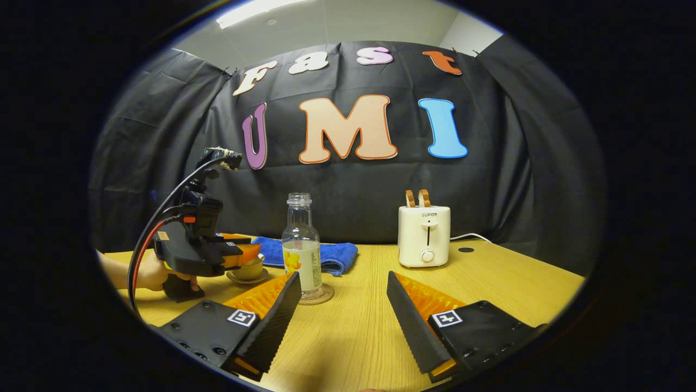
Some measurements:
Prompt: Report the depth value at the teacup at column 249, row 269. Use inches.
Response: 11.0

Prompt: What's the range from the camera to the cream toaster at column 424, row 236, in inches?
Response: 14.8

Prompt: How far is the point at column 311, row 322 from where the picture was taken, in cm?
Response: 19.3

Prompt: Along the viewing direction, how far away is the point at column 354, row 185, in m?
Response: 0.654

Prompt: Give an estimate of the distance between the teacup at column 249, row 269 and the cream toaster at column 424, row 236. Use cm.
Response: 39.5

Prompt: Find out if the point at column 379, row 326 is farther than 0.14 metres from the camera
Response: Yes

